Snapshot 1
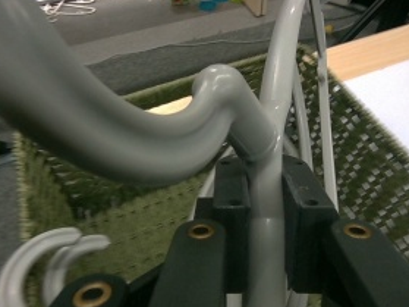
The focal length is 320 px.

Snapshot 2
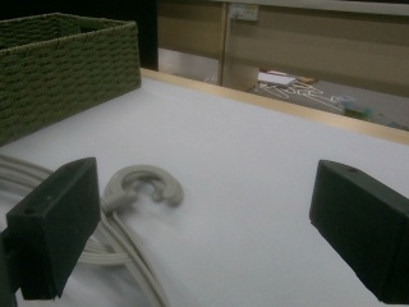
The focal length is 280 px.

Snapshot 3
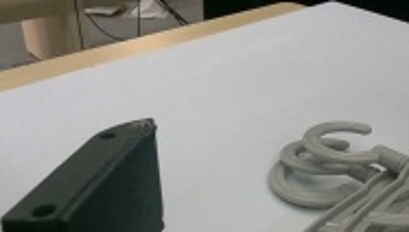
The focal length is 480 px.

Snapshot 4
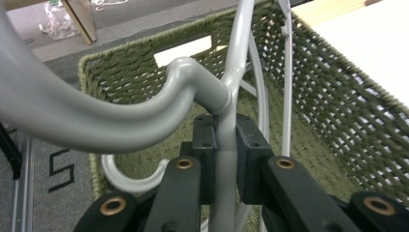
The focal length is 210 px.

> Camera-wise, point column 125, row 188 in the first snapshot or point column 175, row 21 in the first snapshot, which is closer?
Should be point column 125, row 188 in the first snapshot.
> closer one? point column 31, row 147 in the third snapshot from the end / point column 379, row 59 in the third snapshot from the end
Point column 31, row 147 in the third snapshot from the end, it seems.
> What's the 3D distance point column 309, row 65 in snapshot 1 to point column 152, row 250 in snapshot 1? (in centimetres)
Roughly 22.8 centimetres in a straight line.
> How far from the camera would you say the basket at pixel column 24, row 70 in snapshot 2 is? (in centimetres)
I'd say 35.4 centimetres.
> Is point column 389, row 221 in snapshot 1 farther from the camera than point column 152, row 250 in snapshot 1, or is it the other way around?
Point column 152, row 250 in snapshot 1 lies farther out.
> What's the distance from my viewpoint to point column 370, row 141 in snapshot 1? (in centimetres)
Point column 370, row 141 in snapshot 1 sits about 24.5 centimetres away.
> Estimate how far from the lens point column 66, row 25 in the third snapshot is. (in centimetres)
178.1 centimetres.
